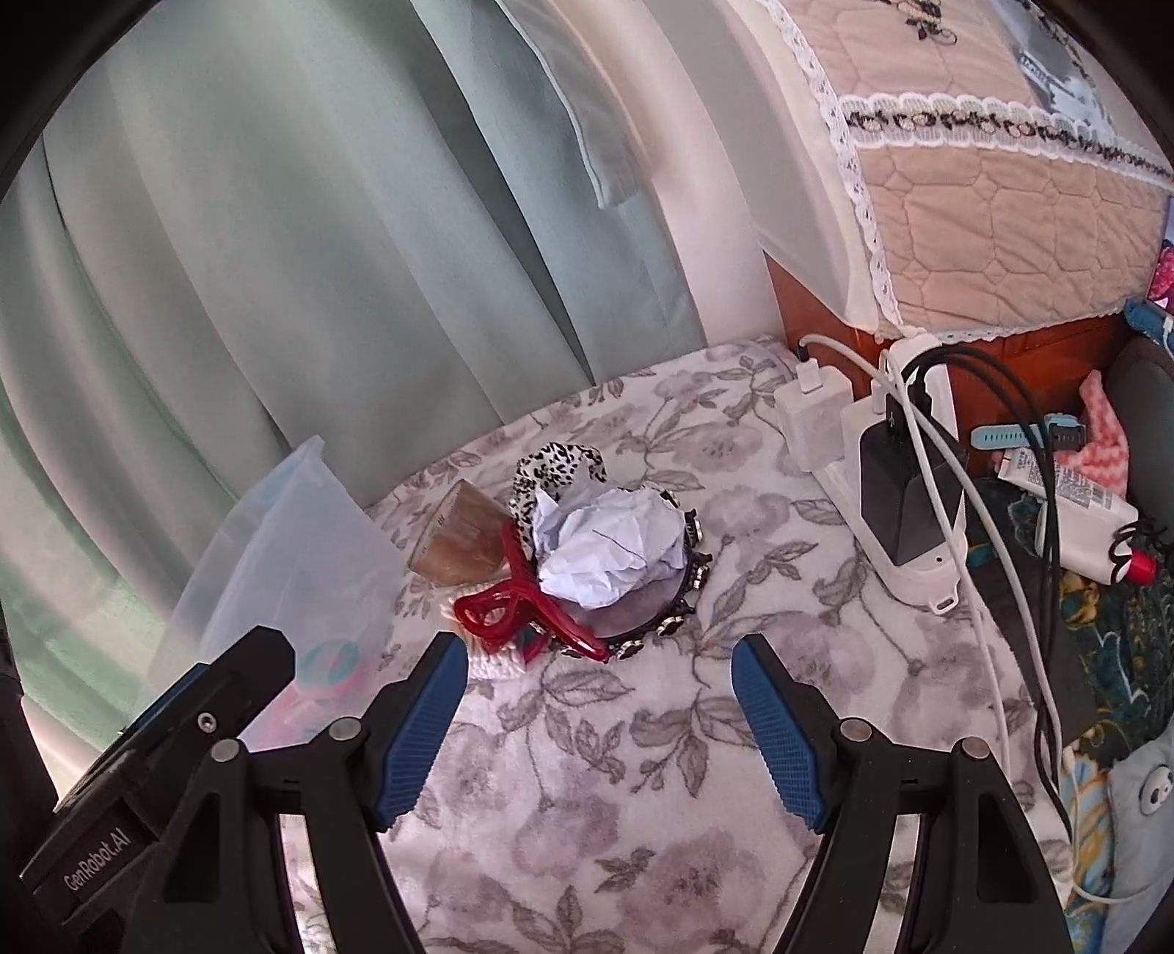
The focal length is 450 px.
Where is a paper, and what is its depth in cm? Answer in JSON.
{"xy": [605, 541], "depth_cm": 23.3}
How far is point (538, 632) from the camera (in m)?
0.288
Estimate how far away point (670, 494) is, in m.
0.328
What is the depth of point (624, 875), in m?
0.168
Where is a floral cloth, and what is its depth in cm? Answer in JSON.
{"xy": [596, 809], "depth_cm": 19.9}
